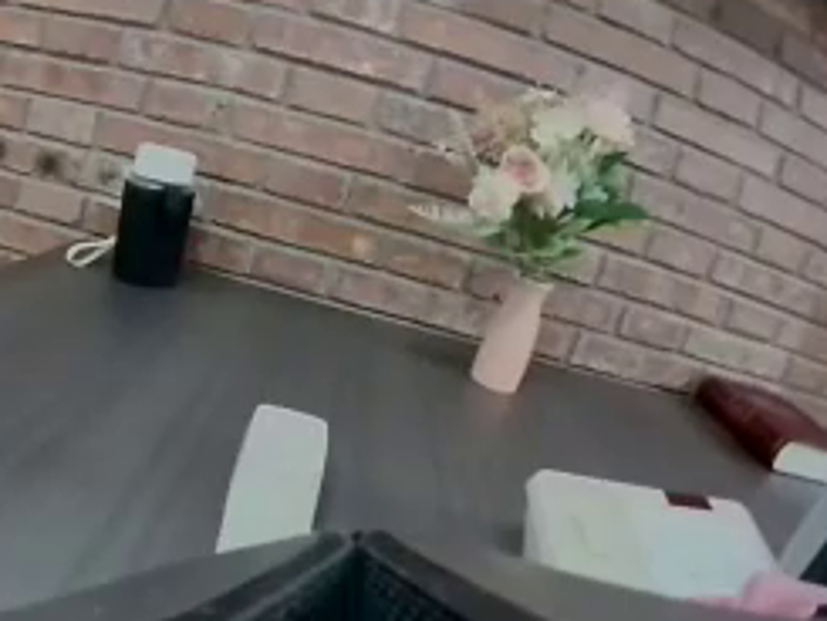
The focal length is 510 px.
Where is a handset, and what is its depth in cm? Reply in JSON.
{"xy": [268, 470], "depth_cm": 25.6}
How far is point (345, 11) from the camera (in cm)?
60.7
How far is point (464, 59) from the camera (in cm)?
61.5
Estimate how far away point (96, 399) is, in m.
0.334
